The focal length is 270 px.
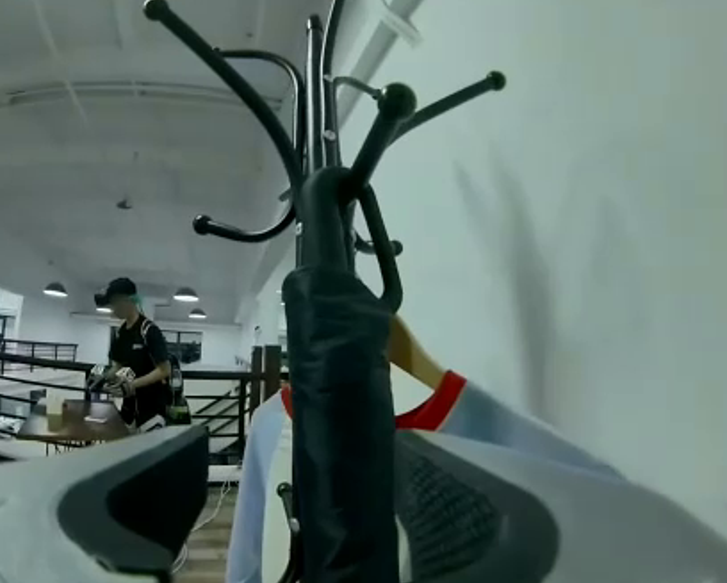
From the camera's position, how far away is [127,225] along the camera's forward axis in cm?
320.8

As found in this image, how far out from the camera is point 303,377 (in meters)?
0.14

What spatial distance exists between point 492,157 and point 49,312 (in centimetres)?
686.2

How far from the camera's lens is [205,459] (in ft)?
0.24

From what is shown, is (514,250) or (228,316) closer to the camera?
(514,250)

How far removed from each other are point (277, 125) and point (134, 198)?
14.093ft

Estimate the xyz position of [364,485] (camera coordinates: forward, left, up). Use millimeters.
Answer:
(118, -4, -96)

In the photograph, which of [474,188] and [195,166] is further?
[195,166]

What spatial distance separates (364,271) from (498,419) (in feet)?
2.22

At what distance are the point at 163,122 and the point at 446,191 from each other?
319.7cm

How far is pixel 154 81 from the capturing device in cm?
161.4

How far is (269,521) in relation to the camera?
315mm

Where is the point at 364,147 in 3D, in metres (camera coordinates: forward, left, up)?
(0.160, -0.003, 0.091)

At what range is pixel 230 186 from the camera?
3.31 metres

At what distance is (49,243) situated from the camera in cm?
275.3

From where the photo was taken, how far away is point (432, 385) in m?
0.23

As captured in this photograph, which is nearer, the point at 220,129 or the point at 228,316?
the point at 220,129

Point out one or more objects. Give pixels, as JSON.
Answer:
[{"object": "folded black fabric umbrella", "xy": [341, 444]}]
